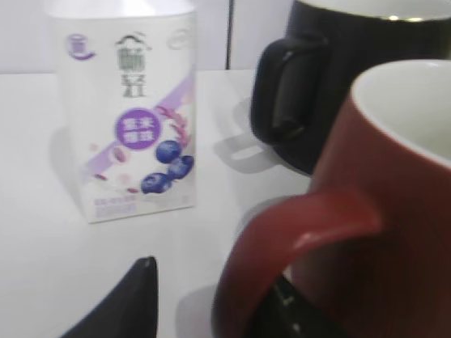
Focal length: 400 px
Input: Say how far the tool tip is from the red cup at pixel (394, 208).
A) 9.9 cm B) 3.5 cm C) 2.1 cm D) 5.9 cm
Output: D
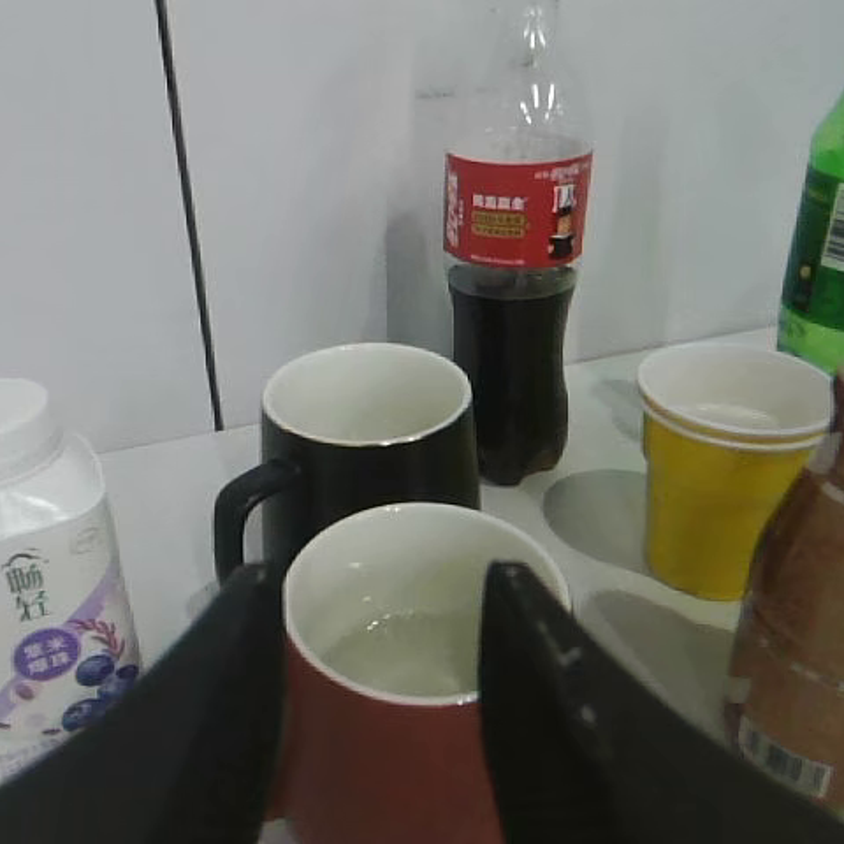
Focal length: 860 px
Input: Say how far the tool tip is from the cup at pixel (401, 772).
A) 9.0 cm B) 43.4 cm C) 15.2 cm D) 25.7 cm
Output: A
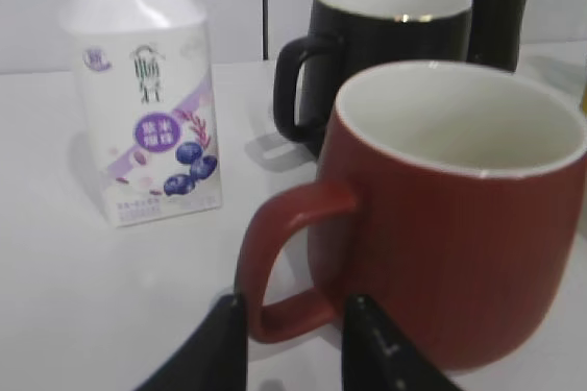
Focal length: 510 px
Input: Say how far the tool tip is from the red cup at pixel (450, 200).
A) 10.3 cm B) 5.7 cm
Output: B
